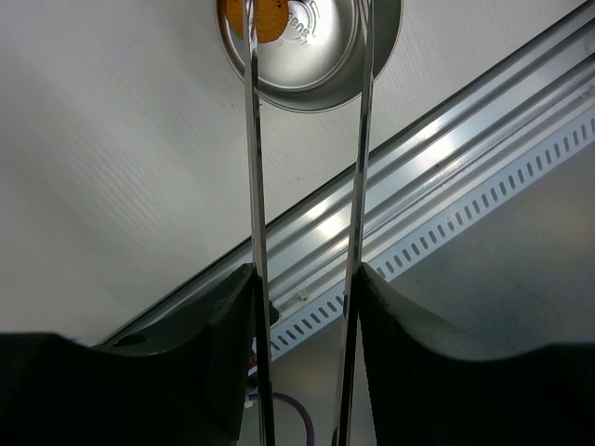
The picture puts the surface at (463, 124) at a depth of 33.9 cm.
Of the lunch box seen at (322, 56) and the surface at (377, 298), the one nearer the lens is the surface at (377, 298).
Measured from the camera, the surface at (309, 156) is 31.9 cm away.
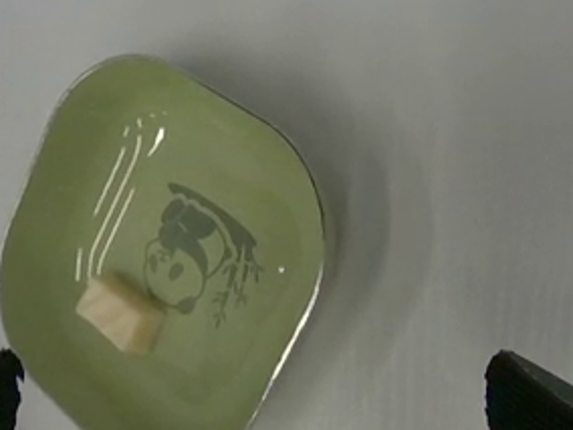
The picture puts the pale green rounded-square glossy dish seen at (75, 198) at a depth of 33.5 cm.
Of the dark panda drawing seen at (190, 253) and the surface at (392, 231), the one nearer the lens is the surface at (392, 231).
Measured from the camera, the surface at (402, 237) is 27.5 cm away.
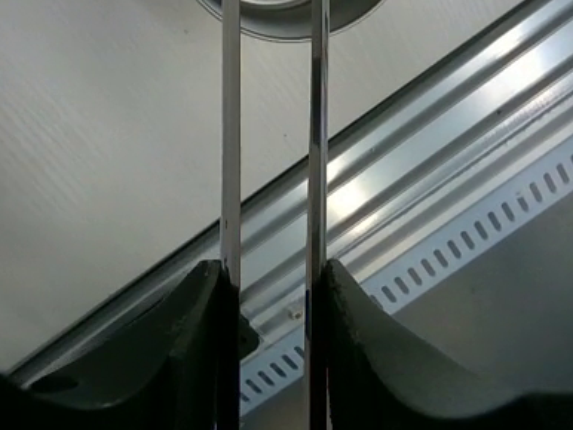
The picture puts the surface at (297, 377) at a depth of 43.4 cm.
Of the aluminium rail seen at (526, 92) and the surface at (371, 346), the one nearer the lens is the surface at (371, 346).
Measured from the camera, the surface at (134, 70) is 31.4 cm away.
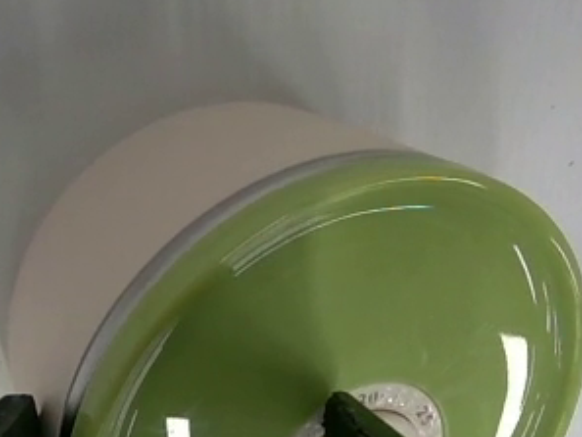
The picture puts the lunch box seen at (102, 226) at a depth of 15.1 cm.
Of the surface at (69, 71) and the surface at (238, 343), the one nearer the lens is the surface at (238, 343).
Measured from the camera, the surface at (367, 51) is 20.8 cm away.
